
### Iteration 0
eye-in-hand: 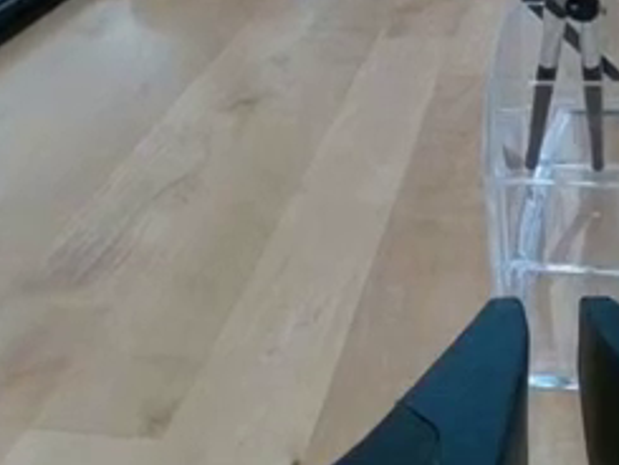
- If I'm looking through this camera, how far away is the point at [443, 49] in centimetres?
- The camera is 46.3 centimetres from the point at [443, 49].

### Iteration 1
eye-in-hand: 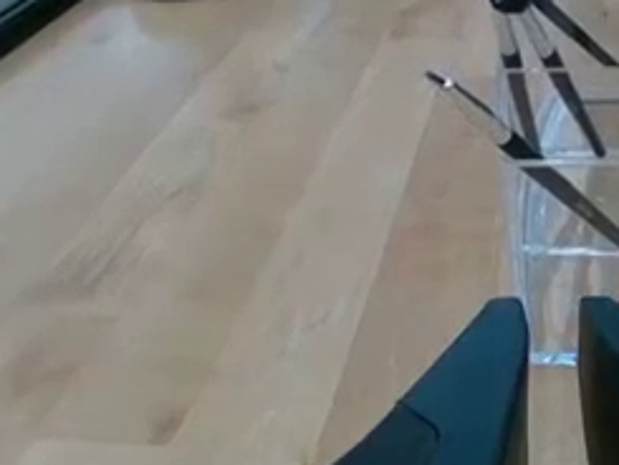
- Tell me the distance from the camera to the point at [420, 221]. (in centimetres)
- I'd estimate 33.4 centimetres.
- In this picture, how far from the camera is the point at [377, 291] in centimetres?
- 30.4 centimetres.

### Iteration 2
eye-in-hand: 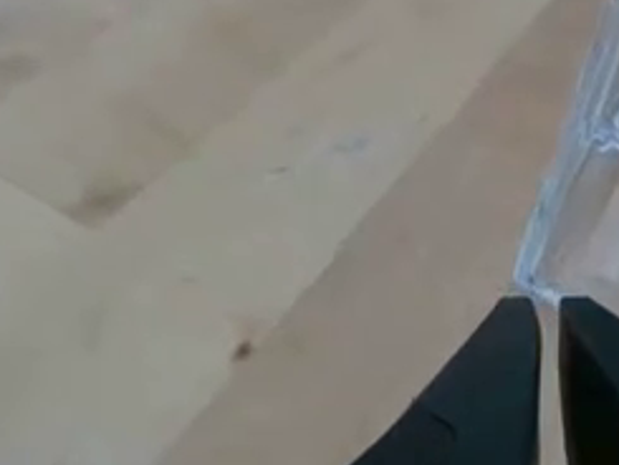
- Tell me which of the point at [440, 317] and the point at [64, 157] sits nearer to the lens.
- The point at [440, 317], by the look of it.
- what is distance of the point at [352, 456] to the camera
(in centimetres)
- It's roughly 15.5 centimetres from the lens.
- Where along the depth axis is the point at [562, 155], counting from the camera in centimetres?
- The point at [562, 155] sits about 20.7 centimetres away.
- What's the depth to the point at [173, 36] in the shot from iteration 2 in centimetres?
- Maybe 23.1 centimetres.

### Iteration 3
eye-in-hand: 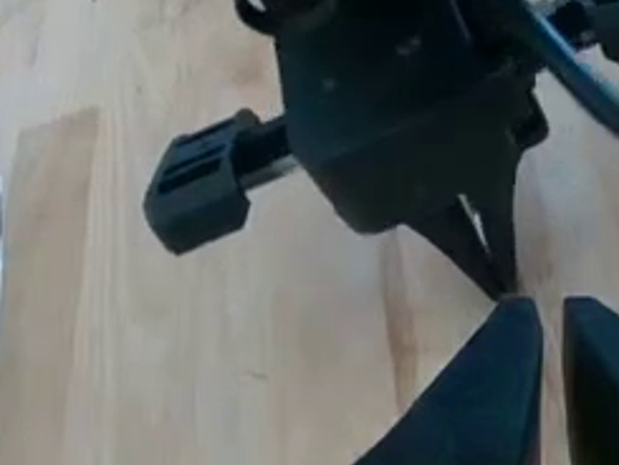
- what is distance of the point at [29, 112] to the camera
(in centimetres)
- Approximately 47.5 centimetres.
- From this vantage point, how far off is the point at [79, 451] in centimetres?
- The point at [79, 451] sits about 34.5 centimetres away.
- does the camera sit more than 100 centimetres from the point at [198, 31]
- No
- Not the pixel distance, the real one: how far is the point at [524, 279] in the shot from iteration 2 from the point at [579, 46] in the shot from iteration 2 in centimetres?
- It comes to 9.4 centimetres.
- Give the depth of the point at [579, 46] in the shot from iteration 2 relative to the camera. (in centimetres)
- 23.7 centimetres or so.
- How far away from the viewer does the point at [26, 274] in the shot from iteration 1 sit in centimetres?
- Roughly 35.9 centimetres from the viewpoint.
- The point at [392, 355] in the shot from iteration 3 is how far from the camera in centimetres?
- That's 30.7 centimetres.
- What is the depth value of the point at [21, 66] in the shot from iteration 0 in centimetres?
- Roughly 53.3 centimetres.
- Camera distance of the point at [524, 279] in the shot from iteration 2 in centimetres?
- Roughly 18.1 centimetres.
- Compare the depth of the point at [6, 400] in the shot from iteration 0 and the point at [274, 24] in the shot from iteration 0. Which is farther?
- It would be the point at [274, 24] in the shot from iteration 0.
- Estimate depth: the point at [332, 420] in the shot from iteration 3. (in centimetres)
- Roughly 30.4 centimetres from the viewpoint.
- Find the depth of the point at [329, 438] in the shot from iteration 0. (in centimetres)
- I'd say 25.2 centimetres.
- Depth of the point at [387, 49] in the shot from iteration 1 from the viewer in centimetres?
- About 47.9 centimetres.
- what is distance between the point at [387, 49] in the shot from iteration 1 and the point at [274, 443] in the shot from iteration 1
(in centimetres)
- That's roughly 28.6 centimetres.
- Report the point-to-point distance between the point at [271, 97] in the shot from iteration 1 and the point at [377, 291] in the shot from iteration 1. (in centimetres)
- 18.1 centimetres
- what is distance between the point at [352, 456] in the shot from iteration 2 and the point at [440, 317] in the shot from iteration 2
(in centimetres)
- approx 3.6 centimetres
